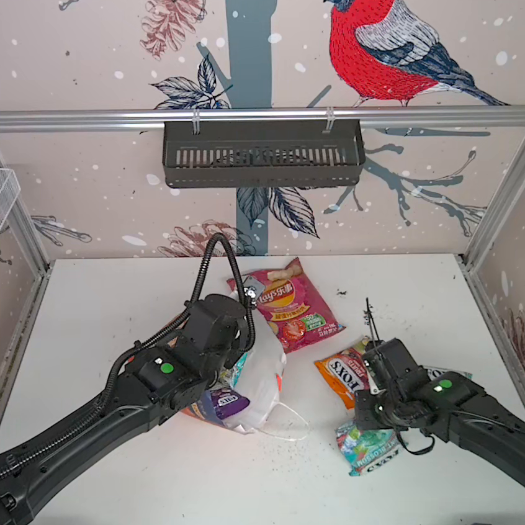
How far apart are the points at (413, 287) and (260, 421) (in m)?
0.601
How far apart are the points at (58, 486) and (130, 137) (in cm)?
76.6
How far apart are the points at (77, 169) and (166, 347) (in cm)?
66.2
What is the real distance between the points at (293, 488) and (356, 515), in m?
0.122
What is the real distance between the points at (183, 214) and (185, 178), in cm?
24.6
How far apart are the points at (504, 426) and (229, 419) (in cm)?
46.9
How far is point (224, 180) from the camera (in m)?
0.930
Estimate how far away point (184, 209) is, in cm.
115.7
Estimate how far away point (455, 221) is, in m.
1.191
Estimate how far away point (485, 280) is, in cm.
124.1
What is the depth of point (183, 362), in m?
0.585
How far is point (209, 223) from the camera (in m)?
1.197
